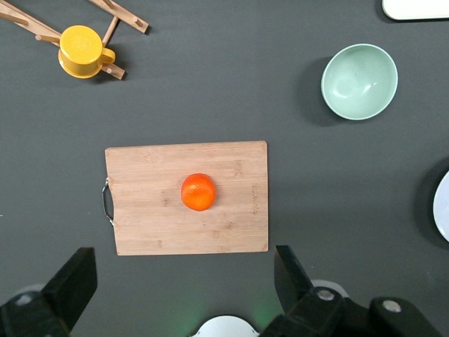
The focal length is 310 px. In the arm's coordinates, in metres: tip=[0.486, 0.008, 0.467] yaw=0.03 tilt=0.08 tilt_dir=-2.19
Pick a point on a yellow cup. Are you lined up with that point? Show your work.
Yellow cup: pixel (82, 52)
Where the gripper would land: (211, 146)
Error right in the picture ≈ -0.207 m
Error up in the picture ≈ 0.172 m
Picture right, in the arm's axes = (cos(yaw), sin(yaw)) = (cos(0.03), sin(0.03)) = (1.000, 0.030)
Picture up, in the arm's axes = (-sin(yaw), cos(yaw)) = (-0.030, 1.000)
Move = error right × picture right + error up × picture up = -0.207 × (1.000, 0.030) + 0.172 × (-0.030, 1.000) = (-0.212, 0.166) m
Target = tip + move = (0.486, 0.008) + (-0.212, 0.166) = (0.274, 0.174) m
Distance to move = √((-0.212)² + 0.166²) = 0.269 m
Lined up (within 0.02 m)? 0.269 ≥ 0.02, so no
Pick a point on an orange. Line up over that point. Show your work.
Orange: pixel (198, 187)
Where the gripper would land: (211, 146)
Error right in the picture ≈ -0.023 m
Error up in the picture ≈ -0.068 m
Picture right, in the arm's axes = (cos(yaw), sin(yaw)) = (cos(0.03), sin(0.03)) = (1.000, 0.030)
Picture up, in the arm's axes = (-sin(yaw), cos(yaw)) = (-0.030, 1.000)
Move = error right × picture right + error up × picture up = -0.023 × (1.000, 0.030) + (-0.068) × (-0.030, 1.000) = (-0.021, -0.069) m
Target = tip + move = (0.486, 0.008) + (-0.021, -0.069) = (0.465, -0.061) m
Distance to move = √((-0.021)² + (-0.069)²) = 0.072 m
Lined up to begin with (within 0.02 m)? 0.072 ≥ 0.02, so no
